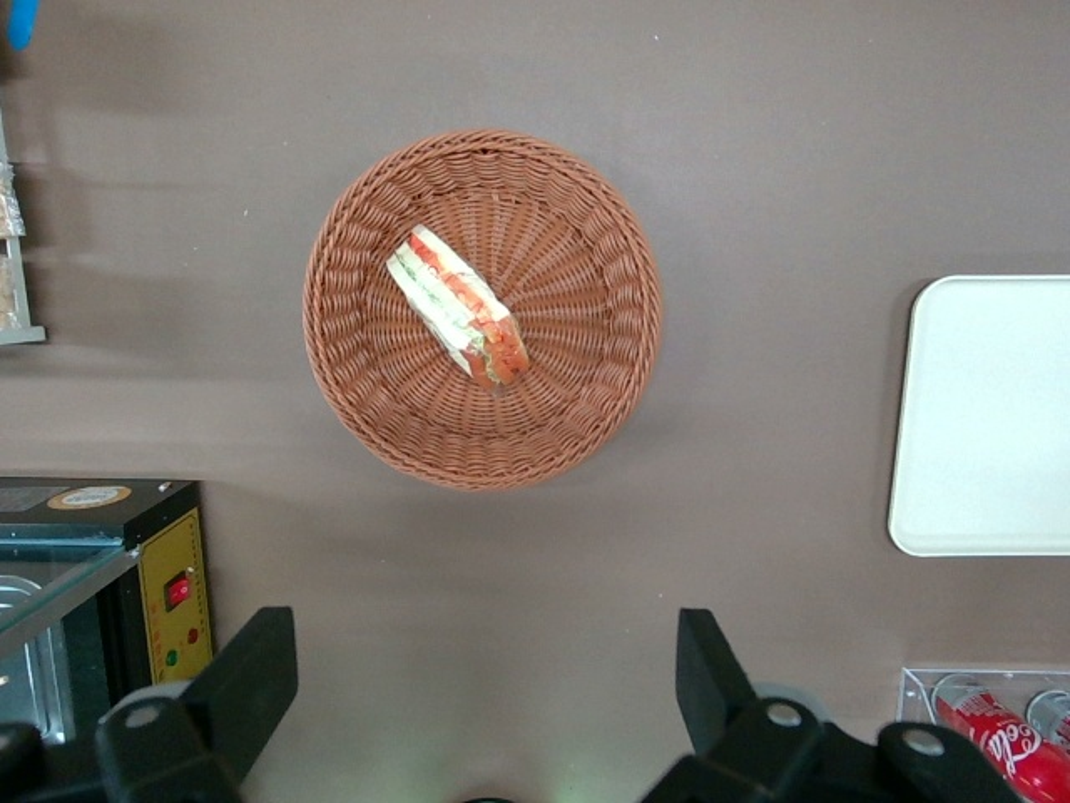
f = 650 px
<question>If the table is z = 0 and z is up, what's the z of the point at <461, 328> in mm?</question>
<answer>Its height is 124 millimeters.</answer>
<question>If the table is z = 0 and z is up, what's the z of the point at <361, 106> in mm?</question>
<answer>Its height is 0 millimeters.</answer>
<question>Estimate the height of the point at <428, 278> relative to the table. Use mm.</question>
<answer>Its height is 74 millimeters.</answer>
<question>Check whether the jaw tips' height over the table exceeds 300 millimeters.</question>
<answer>Yes.</answer>
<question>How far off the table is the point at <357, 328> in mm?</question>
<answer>Its height is 19 millimeters.</answer>
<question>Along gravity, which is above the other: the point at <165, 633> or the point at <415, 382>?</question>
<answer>The point at <165, 633> is higher.</answer>
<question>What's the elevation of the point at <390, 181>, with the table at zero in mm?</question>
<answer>Its height is 48 millimeters.</answer>
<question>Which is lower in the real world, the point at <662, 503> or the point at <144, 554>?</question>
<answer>The point at <662, 503> is lower.</answer>
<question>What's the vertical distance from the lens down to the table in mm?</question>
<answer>It's 589 millimeters up.</answer>
